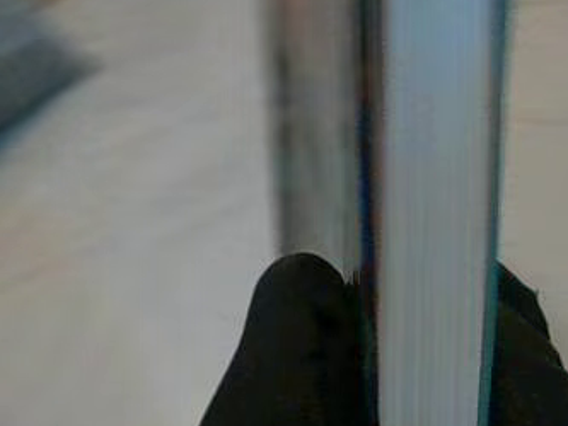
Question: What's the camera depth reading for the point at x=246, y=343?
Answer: 7.6 cm

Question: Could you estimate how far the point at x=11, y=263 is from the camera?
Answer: 37.8 cm

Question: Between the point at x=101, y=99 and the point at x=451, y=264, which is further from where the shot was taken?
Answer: the point at x=101, y=99

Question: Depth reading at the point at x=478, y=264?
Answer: 6.1 cm

